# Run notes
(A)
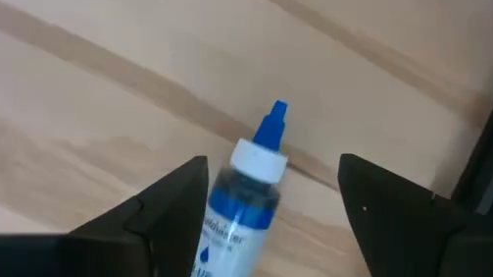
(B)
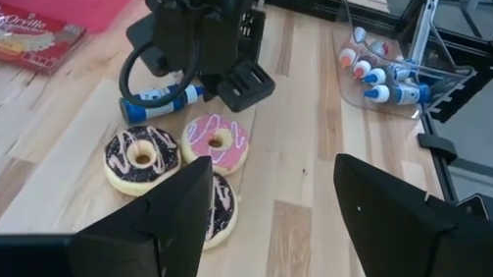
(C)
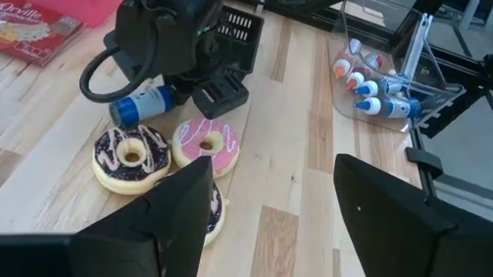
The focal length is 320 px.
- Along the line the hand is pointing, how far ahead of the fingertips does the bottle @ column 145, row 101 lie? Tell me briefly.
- 27.7 centimetres along the approach axis.
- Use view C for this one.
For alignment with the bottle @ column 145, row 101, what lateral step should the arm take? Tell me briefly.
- About 14.0 centimetres left.
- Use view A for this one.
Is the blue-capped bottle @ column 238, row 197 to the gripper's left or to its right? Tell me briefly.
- Looks like left.
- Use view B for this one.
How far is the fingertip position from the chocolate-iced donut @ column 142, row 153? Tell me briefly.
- 28.0 centimetres away.
